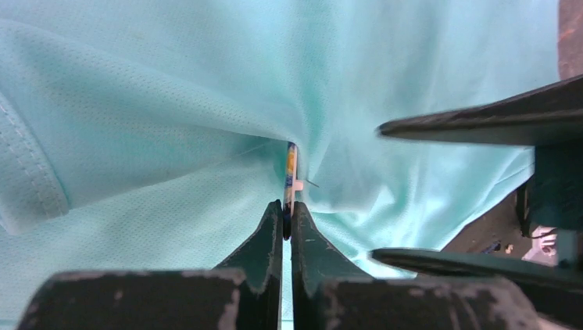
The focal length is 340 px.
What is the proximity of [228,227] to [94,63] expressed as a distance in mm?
91

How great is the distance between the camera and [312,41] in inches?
7.04

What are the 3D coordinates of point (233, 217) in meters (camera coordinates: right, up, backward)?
(-0.029, -0.026, -0.169)

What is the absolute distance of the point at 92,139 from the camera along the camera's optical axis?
13.2 centimetres

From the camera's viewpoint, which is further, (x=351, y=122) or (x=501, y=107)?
(x=351, y=122)

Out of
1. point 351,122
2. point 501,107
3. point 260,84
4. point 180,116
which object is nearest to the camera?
point 501,107

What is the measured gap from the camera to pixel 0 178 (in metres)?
0.11

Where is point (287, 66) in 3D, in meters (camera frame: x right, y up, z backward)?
(-0.002, 0.051, -0.175)

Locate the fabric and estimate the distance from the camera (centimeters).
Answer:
(112,98), 13.2 centimeters

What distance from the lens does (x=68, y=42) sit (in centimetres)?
12.2

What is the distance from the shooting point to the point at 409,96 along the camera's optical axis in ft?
0.79

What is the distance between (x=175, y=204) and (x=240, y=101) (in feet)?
0.19

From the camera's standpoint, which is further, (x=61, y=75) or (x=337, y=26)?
(x=337, y=26)

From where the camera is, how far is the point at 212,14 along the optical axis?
0.503ft

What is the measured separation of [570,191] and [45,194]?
0.691 ft

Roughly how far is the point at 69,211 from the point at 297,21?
0.445 ft

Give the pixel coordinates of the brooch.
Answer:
(291, 170)

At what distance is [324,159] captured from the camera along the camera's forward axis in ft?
0.66

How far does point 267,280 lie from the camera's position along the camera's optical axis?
2.73 inches
